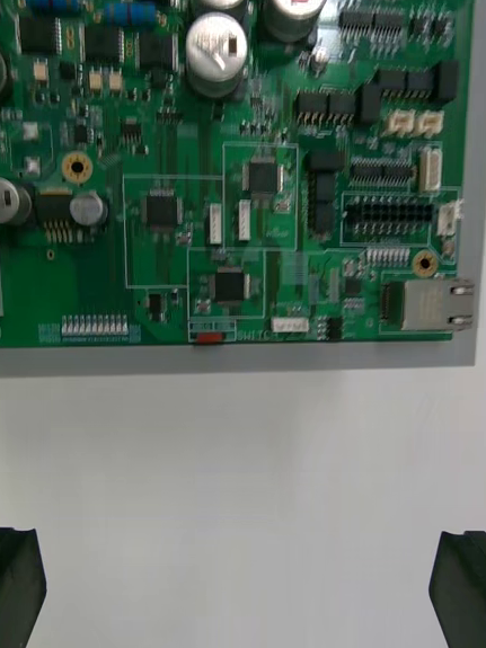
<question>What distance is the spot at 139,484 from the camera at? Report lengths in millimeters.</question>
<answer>I'd say 225 mm.</answer>
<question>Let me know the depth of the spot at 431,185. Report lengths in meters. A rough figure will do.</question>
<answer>It's 0.15 m away.</answer>
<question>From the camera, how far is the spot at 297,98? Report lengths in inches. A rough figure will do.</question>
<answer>Estimated at 6 in.</answer>
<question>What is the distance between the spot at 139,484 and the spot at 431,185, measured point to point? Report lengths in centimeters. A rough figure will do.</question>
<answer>Straight line: 19 cm.</answer>
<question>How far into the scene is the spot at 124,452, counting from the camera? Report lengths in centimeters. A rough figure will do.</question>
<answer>Depth: 22 cm.</answer>
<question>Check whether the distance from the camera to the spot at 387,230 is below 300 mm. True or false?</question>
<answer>True.</answer>
